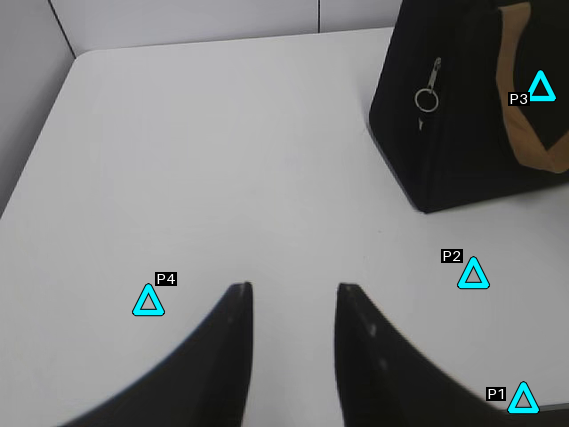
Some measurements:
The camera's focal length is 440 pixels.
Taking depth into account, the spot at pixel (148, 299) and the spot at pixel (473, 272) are 274 mm apart.
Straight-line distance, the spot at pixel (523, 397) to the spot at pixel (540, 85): 243 mm.
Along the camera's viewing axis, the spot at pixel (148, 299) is 364 mm out.
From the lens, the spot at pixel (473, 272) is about 373 mm away.
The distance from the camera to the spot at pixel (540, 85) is 364 mm.
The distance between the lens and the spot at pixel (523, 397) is 305 mm.
